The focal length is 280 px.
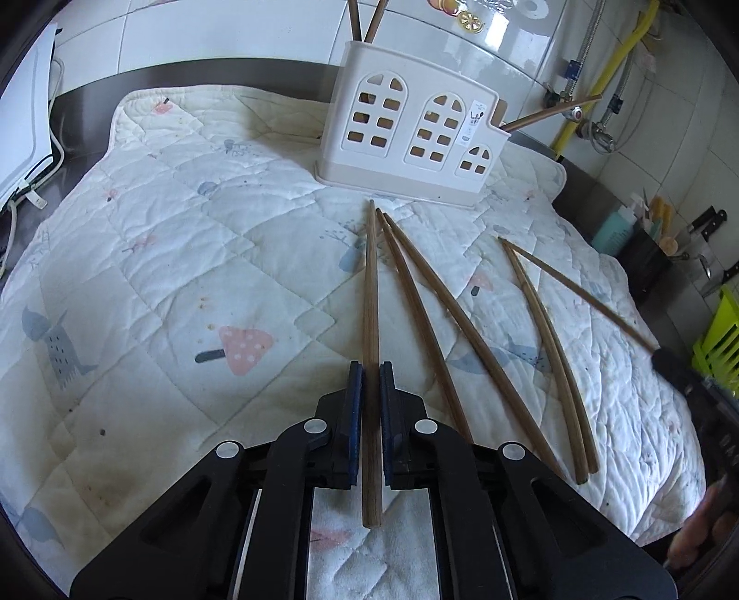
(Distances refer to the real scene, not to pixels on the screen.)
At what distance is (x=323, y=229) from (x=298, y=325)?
0.292ft

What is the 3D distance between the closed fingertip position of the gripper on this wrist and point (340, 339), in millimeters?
24

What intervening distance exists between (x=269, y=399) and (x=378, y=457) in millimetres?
51

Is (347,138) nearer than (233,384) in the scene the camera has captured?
No

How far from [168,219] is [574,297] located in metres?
0.38

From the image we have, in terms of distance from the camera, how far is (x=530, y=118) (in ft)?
0.74

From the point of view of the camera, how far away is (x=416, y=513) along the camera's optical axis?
0.09 m

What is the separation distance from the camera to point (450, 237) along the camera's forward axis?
24.9cm

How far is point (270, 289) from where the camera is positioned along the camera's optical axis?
0.15m

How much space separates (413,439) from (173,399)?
0.323ft

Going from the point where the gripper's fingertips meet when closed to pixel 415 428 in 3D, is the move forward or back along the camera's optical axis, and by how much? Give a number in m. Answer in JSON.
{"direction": "back", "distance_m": 0.058}

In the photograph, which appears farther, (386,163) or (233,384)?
(386,163)

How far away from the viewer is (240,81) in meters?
0.26

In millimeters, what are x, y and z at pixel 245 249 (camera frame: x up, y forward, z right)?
(31, 166, -81)

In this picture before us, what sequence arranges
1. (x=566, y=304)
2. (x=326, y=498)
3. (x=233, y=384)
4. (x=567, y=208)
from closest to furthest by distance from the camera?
(x=326, y=498), (x=233, y=384), (x=566, y=304), (x=567, y=208)

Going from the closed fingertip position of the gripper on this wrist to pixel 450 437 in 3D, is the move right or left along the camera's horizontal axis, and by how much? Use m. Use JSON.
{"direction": "right", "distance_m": 0.021}

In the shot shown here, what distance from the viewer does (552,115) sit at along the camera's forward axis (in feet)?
0.70

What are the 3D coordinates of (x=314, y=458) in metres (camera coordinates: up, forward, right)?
(-0.042, 0.065, -0.015)

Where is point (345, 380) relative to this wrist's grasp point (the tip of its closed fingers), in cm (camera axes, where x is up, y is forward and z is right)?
(-0.3, -0.3, -1.2)

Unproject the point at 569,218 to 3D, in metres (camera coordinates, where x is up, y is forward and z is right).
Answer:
(0.190, 0.539, 0.466)

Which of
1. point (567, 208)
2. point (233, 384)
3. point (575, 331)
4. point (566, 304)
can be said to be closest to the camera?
point (233, 384)

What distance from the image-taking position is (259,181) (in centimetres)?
22.8

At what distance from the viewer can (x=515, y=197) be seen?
0.43m

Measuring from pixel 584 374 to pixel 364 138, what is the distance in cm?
27.7

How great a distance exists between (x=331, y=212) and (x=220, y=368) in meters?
0.15

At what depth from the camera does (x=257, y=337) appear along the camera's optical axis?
5.07 inches

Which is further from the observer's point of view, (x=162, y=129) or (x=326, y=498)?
(x=162, y=129)
